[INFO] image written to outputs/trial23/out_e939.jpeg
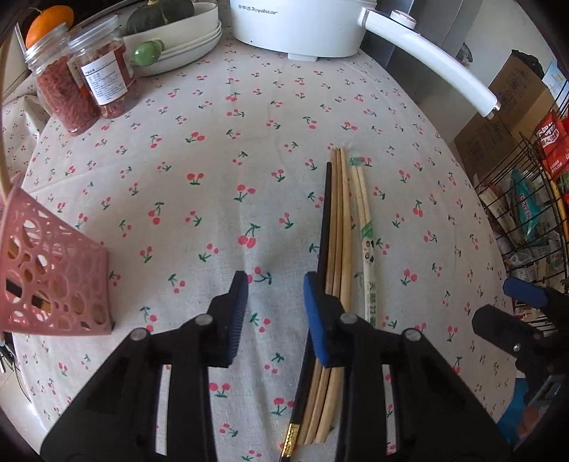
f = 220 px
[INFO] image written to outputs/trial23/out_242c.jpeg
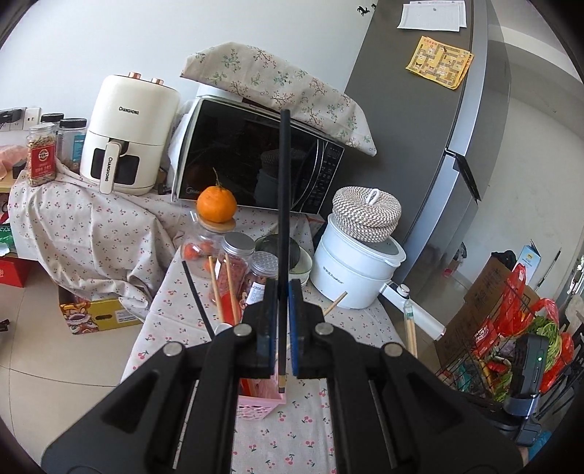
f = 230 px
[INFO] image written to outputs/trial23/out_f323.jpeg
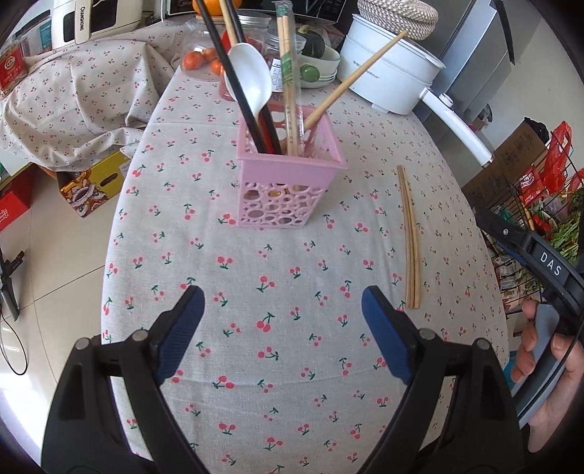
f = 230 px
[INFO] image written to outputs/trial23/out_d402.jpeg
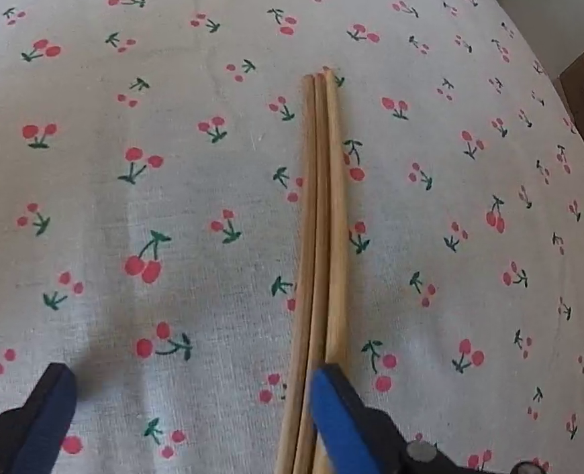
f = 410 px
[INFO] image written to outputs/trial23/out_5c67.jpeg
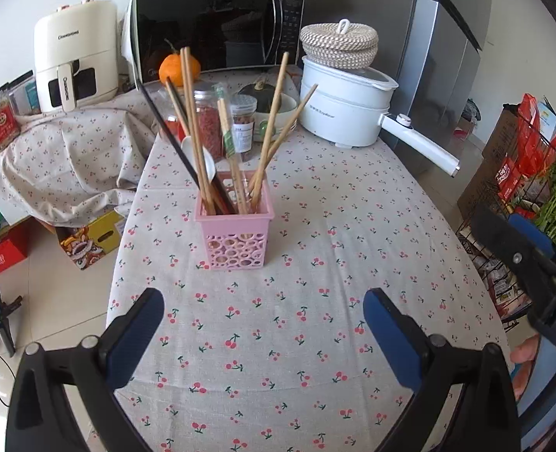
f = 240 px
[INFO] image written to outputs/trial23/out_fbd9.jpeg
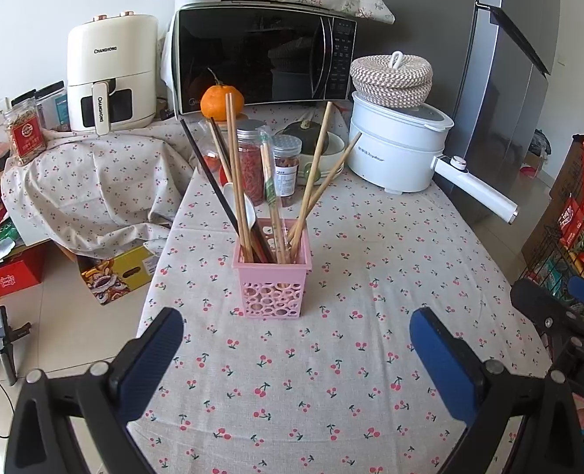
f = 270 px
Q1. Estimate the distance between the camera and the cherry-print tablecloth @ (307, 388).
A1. 25.5 centimetres.

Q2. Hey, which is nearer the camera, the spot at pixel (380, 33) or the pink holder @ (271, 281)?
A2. The pink holder @ (271, 281).

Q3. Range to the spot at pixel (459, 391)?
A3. 6.3 centimetres.

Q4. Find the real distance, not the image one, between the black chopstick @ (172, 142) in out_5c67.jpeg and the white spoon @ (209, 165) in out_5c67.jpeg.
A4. 4.7 centimetres.

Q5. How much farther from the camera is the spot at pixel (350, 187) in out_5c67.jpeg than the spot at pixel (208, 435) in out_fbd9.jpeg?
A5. 23.0 centimetres.

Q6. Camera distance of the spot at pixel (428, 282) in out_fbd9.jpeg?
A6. 37.7 centimetres.

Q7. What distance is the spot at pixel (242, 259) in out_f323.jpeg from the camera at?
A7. 20.5 centimetres.

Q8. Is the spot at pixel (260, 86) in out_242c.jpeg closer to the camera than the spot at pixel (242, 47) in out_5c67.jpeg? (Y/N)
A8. Y.

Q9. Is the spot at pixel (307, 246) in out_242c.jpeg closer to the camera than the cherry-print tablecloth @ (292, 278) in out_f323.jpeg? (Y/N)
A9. N.

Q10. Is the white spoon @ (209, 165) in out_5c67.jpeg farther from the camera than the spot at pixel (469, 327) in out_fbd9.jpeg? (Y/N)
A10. N.

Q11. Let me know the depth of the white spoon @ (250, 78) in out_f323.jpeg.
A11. 13.5 centimetres.

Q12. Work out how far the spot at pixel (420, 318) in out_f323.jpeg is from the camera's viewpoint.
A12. 21.3 centimetres.

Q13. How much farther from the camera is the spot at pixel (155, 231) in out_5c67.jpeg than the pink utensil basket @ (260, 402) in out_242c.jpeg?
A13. 12.2 centimetres.

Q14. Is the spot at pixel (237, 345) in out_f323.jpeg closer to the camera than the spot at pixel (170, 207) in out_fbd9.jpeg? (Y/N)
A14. Y.

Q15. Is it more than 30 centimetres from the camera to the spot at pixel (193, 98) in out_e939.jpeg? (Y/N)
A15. N.

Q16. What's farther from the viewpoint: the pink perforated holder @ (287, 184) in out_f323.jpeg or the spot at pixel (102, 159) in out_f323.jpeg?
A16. The spot at pixel (102, 159) in out_f323.jpeg.

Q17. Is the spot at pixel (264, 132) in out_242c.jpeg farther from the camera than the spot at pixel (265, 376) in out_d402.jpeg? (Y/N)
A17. Y.

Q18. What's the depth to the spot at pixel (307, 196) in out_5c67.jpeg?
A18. 40.1 centimetres.

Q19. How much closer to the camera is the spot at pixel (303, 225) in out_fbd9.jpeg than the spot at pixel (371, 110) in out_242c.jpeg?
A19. 44.8 centimetres.

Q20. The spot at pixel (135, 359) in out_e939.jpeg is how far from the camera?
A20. 5.2 centimetres.

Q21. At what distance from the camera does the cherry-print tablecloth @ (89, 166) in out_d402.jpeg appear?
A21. 13.0 centimetres.

